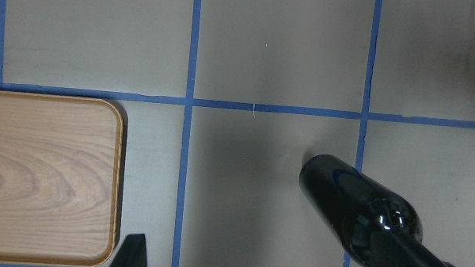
distance, fingertips to the wooden tray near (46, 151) - 15.8 in.
